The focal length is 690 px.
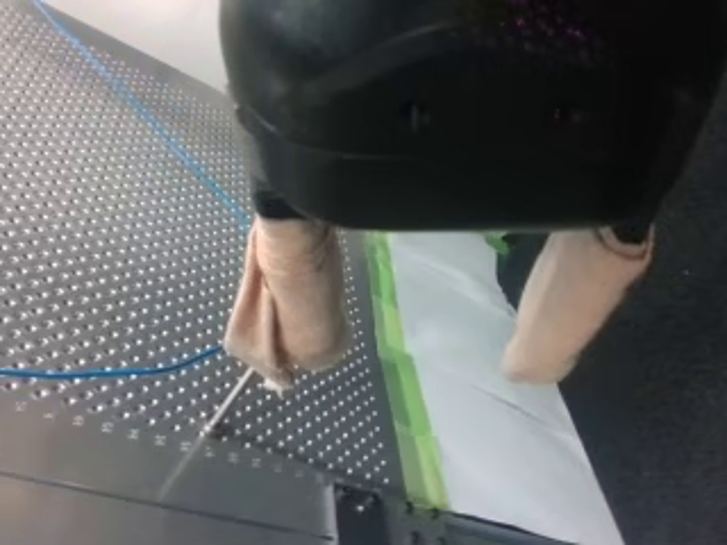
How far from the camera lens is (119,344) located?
1.912 feet

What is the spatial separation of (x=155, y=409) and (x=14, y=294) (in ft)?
0.476

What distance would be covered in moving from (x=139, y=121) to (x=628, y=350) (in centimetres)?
70.0

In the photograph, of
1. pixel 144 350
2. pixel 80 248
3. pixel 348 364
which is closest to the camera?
pixel 144 350

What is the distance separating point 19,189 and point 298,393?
12.55 inches

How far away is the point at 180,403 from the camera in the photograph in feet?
1.872

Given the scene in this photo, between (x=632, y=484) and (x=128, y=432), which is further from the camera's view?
(x=632, y=484)

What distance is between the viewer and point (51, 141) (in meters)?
0.739

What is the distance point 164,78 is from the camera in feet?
3.256

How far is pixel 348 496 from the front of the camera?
1.924 feet

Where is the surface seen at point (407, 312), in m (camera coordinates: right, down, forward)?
(0.057, 0.052, 0.889)

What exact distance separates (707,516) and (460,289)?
1.470ft

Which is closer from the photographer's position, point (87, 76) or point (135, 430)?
point (135, 430)

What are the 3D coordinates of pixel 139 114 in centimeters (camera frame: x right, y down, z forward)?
(-27.7, -19.5, 88.0)

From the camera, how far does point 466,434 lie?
761mm

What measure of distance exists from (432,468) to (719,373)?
0.381 m

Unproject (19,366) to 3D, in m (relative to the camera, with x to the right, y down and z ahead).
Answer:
(-0.251, 0.069, 0.517)

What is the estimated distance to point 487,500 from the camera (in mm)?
697

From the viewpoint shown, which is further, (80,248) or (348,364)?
(348,364)

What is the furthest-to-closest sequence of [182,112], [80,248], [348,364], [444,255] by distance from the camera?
1. [444,255]
2. [182,112]
3. [348,364]
4. [80,248]

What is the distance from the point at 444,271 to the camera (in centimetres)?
104.8

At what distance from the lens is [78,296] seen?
0.598m

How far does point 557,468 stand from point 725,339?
10.08 inches
